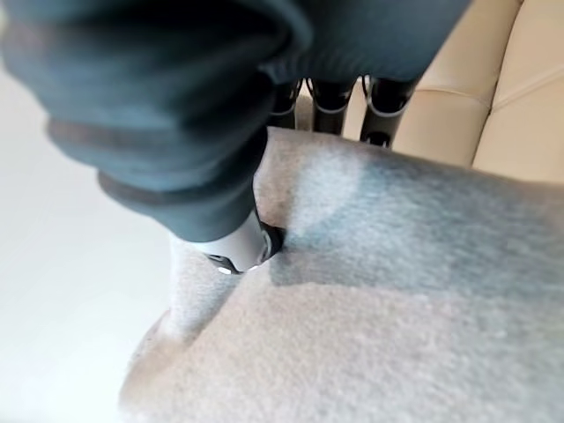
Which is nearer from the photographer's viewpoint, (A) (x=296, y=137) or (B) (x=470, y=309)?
(B) (x=470, y=309)

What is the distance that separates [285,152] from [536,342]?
0.115 meters

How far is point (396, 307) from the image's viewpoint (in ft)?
0.339

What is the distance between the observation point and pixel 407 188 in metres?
0.111

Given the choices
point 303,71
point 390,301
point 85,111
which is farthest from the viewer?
point 390,301

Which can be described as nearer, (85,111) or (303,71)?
(85,111)

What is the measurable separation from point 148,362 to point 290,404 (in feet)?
0.222

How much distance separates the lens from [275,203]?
133mm

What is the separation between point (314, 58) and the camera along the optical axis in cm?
7.2

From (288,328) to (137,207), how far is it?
0.260 ft

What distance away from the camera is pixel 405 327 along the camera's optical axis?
0.100 meters

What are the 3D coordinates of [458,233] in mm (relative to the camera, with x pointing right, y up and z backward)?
(70, -4, -103)

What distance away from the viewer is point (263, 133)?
2.86 inches

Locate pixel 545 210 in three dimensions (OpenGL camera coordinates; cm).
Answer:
(9.6, 0.5, -9.5)

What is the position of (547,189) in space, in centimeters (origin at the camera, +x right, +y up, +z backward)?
(10.3, 1.3, -10.1)

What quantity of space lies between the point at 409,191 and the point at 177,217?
0.295 ft

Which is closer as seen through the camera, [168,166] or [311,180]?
[168,166]

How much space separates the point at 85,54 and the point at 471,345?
0.125m

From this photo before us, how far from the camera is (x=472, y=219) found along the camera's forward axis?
10.2 centimetres

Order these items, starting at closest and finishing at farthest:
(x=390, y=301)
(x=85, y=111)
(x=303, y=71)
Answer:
(x=85, y=111) < (x=303, y=71) < (x=390, y=301)

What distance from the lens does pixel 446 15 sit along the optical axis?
62mm

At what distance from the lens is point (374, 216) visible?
0.113m
